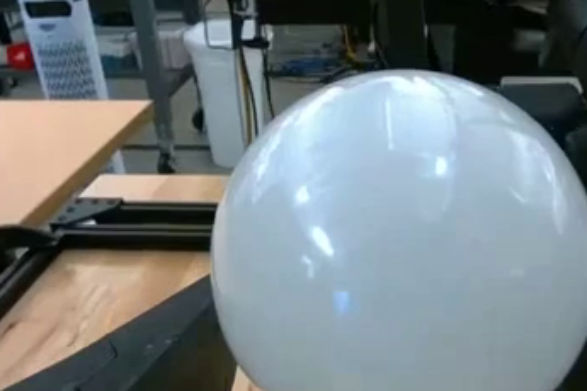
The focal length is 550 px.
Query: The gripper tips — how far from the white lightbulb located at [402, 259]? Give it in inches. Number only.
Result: 1.8
